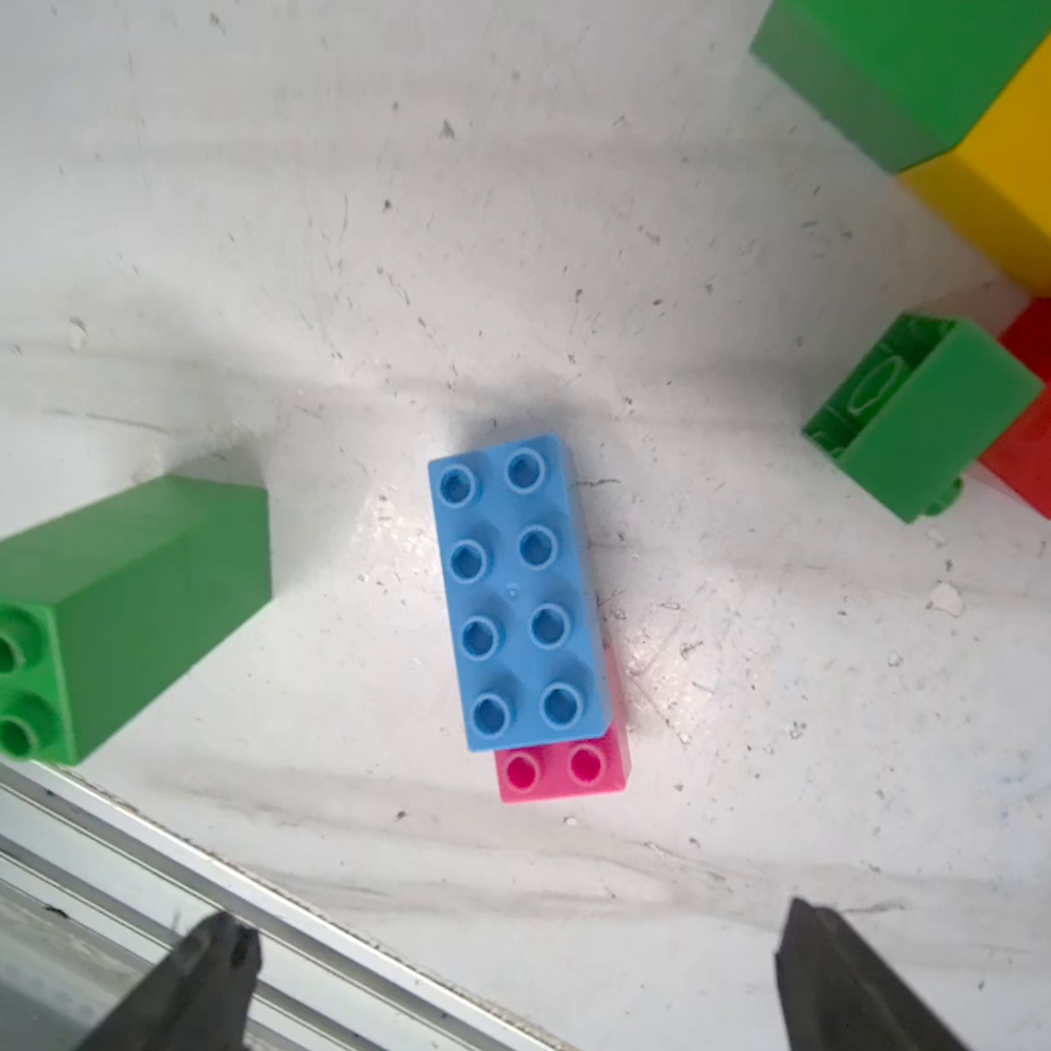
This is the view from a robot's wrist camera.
### Compared with the spot now at the image centre, does the green cube @ (49, 630) slip out of the picture later or earlier when the camera turns right?
(a) earlier
(b) later
(a) earlier

### To shift a digital zoom from framing the blue brick @ (512, 542) to framing the green cube @ (49, 630), which horizontal direction must the view pan in the image, left or right?
(a) left
(b) right
(a) left

